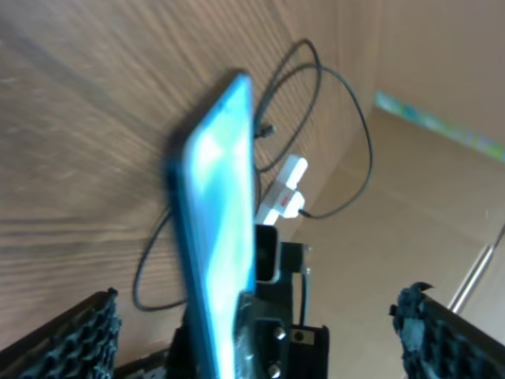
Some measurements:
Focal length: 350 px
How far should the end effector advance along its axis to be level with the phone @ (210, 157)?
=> around 2.1 cm
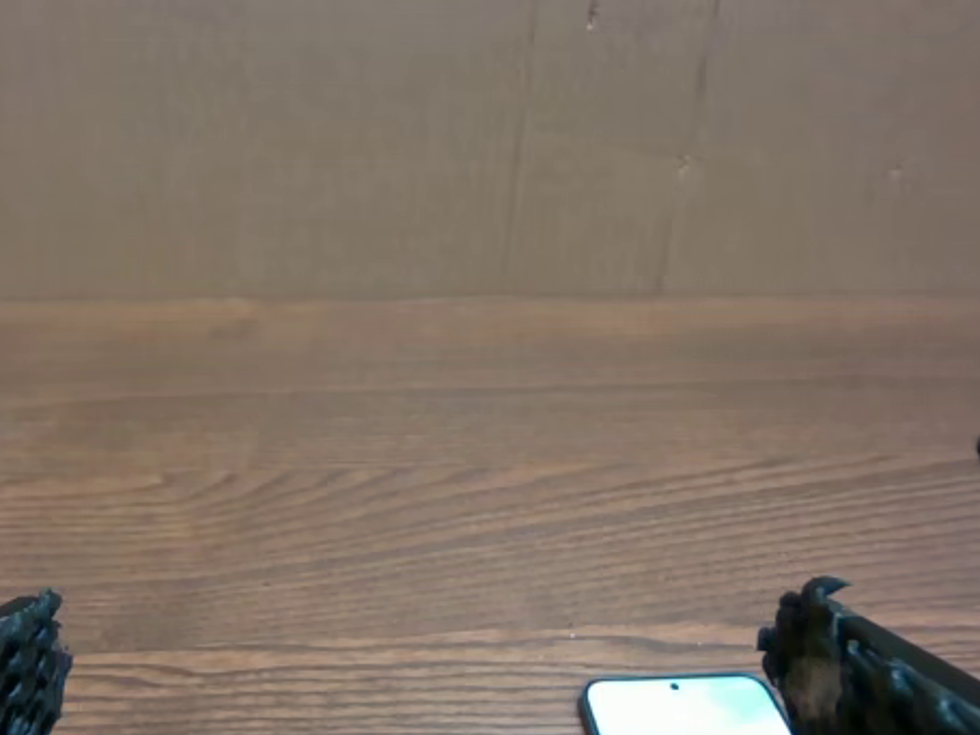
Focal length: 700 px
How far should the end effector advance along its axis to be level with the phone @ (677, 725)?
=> around 10.8 cm
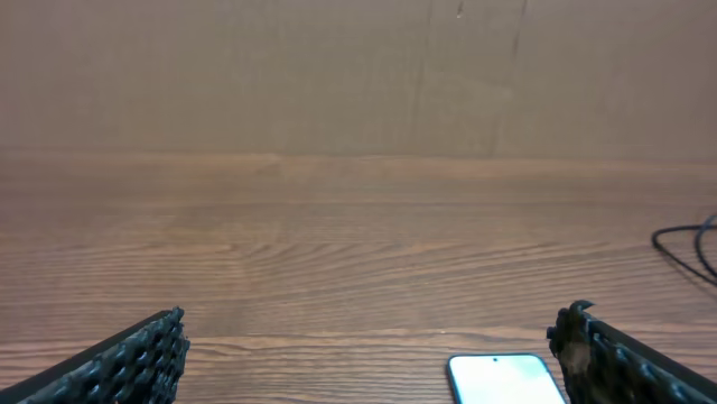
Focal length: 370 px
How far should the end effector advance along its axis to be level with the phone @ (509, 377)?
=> around 11.0 cm
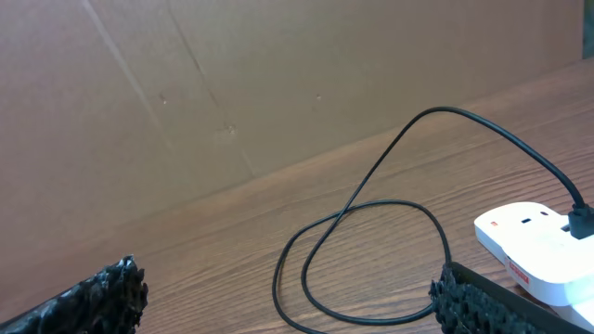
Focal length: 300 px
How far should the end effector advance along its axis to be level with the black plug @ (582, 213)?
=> around 9.6 cm
